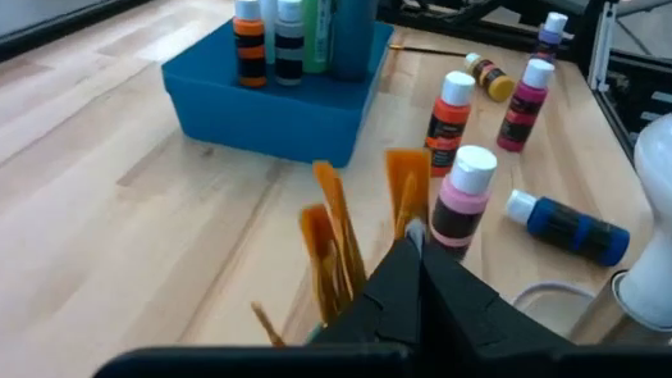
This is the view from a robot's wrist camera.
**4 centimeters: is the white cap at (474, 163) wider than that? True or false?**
False

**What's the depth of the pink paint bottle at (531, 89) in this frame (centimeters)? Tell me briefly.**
It's about 43 centimeters away.

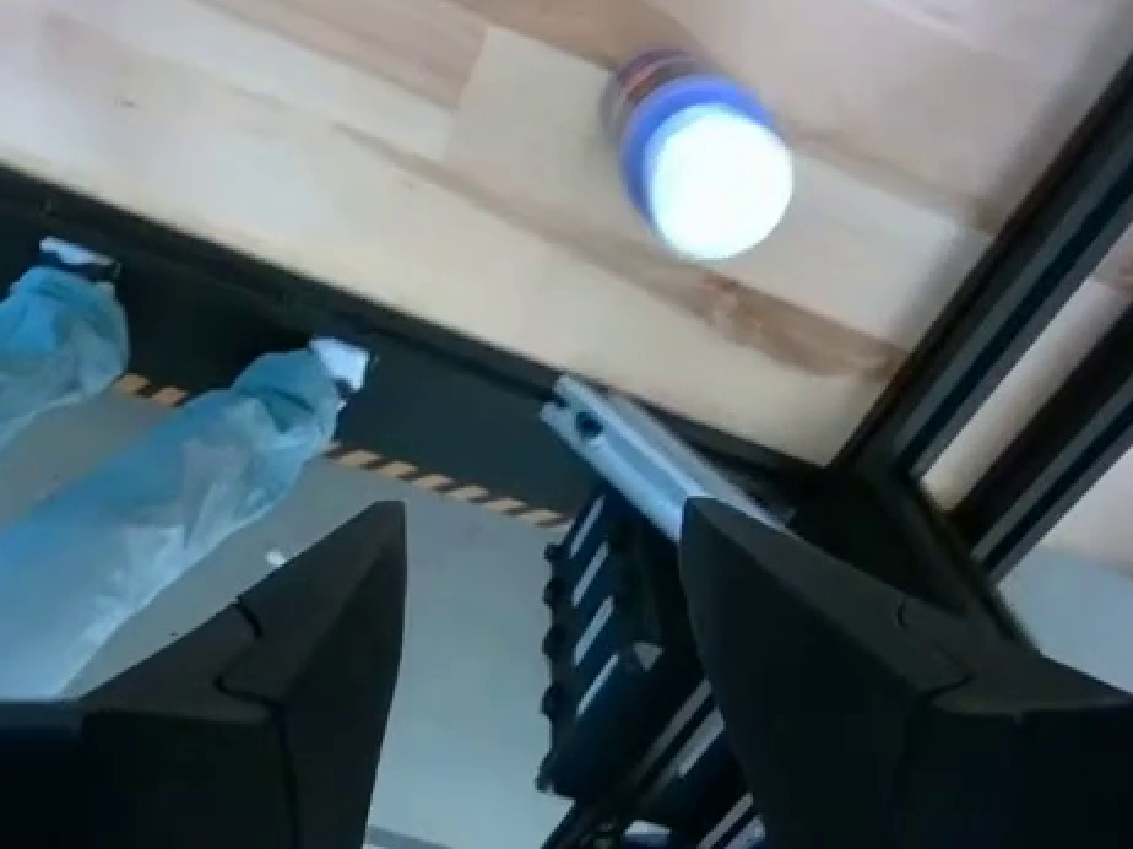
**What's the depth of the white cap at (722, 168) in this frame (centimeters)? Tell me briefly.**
It's about 14 centimeters away.

